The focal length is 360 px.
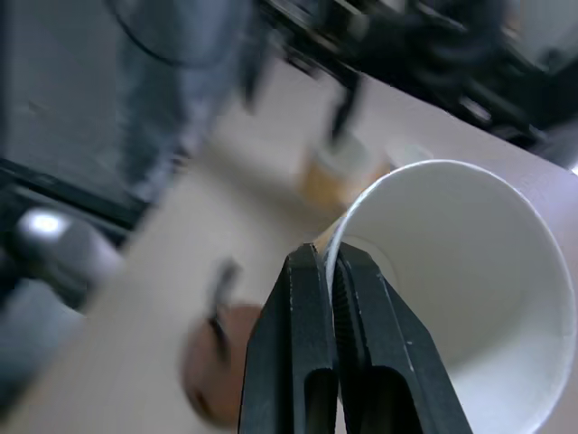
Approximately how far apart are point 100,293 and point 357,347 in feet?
1.001

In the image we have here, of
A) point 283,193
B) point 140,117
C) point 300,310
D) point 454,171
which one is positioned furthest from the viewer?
point 140,117

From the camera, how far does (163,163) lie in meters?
0.994

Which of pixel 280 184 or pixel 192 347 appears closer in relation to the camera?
pixel 192 347

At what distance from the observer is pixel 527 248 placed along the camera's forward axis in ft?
0.333

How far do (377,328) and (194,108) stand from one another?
926 millimetres

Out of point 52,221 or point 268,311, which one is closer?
point 268,311

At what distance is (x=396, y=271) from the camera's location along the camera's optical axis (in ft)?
0.484

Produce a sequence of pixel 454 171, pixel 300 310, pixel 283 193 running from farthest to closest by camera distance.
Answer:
pixel 283 193
pixel 454 171
pixel 300 310

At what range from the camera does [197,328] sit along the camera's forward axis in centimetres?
31.0

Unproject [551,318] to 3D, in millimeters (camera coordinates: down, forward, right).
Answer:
(29, 99, 75)

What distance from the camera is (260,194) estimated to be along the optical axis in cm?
42.9

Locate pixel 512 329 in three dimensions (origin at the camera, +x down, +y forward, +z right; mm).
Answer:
(34, 107, 69)

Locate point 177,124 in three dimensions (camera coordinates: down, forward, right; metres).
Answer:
(-0.233, 0.896, -0.270)

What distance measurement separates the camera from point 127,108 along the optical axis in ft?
2.849

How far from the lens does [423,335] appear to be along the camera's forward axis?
6.4 cm

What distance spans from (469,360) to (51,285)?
0.488 meters

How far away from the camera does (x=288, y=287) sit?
0.236ft

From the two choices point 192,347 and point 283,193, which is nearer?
point 192,347

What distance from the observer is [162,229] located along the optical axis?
0.364 metres

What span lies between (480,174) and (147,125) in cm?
92.3

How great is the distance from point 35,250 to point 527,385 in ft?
1.677

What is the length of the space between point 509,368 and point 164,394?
253 millimetres
